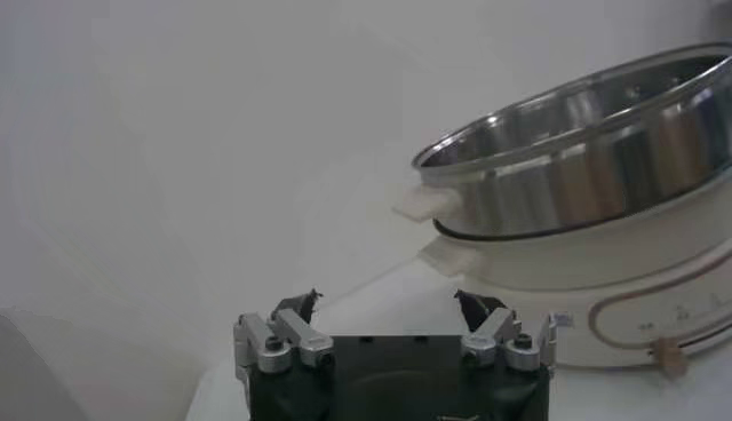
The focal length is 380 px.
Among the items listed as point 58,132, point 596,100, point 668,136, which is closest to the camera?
point 668,136

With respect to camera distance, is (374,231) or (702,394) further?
(374,231)

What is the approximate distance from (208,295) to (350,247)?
26.4cm

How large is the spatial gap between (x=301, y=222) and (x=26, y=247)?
0.423 meters

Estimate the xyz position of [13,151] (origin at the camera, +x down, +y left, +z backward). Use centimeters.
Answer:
(-8.9, 52.2, -54.9)

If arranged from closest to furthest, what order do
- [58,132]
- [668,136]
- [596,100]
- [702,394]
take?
[668,136], [702,394], [596,100], [58,132]

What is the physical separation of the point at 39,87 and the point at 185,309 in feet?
1.315

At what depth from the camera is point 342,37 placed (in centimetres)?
62.9

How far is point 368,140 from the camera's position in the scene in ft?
2.202

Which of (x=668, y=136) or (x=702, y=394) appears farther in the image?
(x=702, y=394)

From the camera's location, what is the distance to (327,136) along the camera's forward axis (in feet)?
2.144

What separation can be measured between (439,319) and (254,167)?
38.4 centimetres

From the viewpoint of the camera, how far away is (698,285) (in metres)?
0.276

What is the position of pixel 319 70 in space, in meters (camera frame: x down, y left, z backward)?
(-0.237, 0.081, -0.630)

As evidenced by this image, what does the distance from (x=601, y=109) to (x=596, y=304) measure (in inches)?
11.05

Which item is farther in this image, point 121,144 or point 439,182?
point 121,144

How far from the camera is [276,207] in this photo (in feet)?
2.151

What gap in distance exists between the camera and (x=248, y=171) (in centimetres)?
63.3

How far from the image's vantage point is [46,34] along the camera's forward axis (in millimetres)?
532

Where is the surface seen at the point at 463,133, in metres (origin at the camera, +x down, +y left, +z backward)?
(-0.103, -0.126, -0.495)

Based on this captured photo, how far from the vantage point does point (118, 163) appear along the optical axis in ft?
1.916

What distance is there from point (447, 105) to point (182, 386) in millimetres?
704

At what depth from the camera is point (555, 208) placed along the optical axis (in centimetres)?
28.2
